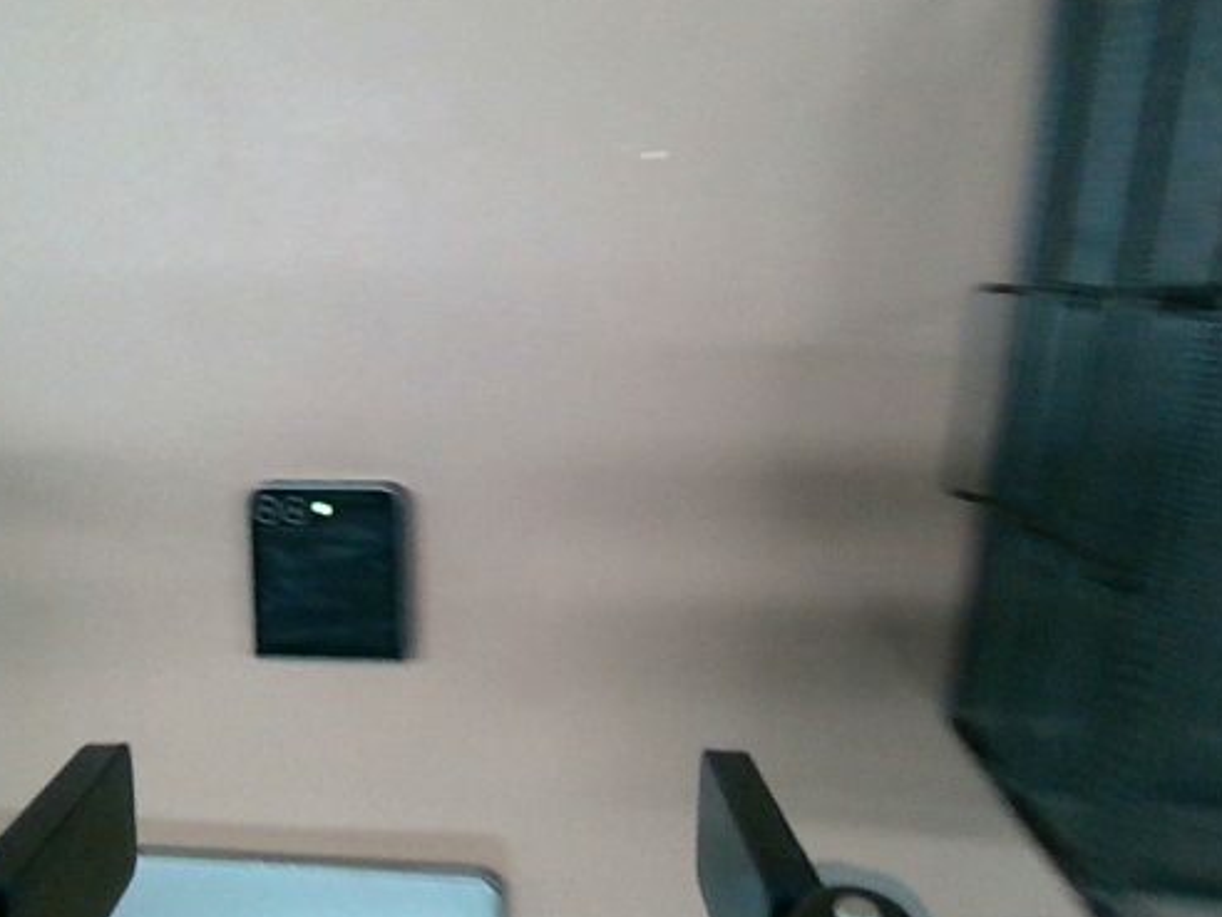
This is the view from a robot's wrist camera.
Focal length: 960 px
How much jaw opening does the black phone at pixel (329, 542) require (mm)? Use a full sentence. A grasp on the black phone at pixel (329, 542) requires a jaw opening of about 72 millimeters.
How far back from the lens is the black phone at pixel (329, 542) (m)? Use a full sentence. The z-distance from the camera to the black phone at pixel (329, 542) is 0.446 meters.
